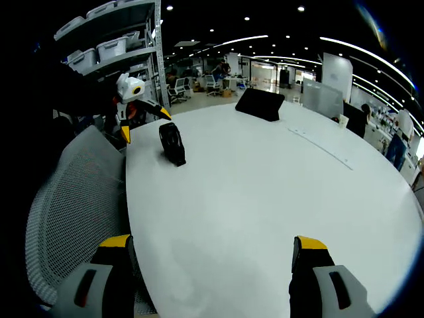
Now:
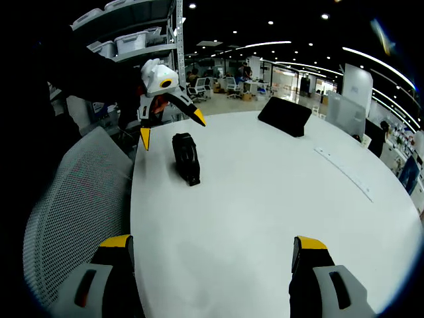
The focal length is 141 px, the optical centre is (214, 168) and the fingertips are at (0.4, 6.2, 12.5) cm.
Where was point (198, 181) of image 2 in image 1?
[184, 162]
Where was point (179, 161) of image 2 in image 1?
[166, 146]
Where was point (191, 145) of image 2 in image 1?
[176, 131]
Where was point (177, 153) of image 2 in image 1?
[164, 139]
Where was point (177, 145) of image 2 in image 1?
[163, 132]
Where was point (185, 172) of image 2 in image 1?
[172, 156]
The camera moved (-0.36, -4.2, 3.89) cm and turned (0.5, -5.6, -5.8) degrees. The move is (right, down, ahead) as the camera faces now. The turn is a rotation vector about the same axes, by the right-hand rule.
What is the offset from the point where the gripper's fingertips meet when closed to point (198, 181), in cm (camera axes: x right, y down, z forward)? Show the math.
Same point in image 1: (184, 162)
Lens distortion: small
Without the rotation = (184, 162) rotated by (-0.5, 5.6, 5.8) degrees = (199, 161)
Disparity in y = 161 - 181 = -20 px
Pixels from centre = 161 - 168 = -7 px
Depth = (focal length * move down - pixels from centre * move ahead) / disparity = (141 * (-4.2) - (-7) * 3.89) / (-20) = (-592.2 - (-27.23)) / (-20) = -564.97 / (-20) = 28.2 cm
Right of the camera: about -3.2 cm
Down from the camera: about 2.8 cm
Offset = (right, down, depth) - fingertips = (-3.2, 2.8, 28.2) - (0.4, 6.2, 12.5) = (-3.6, -3.4, 15.7) cm
Would the fingertips close on that exact spot? no
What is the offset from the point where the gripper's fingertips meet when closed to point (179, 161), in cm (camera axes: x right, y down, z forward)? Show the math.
Same point in image 1: (166, 146)
Lens distortion: too large to triangulate
Estimated depth: about 30.1 cm
Right of the camera: about -7.5 cm
Down from the camera: about -1.3 cm
Offset = (right, down, depth) - fingertips = (-7.5, -1.3, 30.1) - (0.4, 6.2, 12.5) = (-7.9, -7.5, 17.6) cm
Would the fingertips close on that exact spot? no
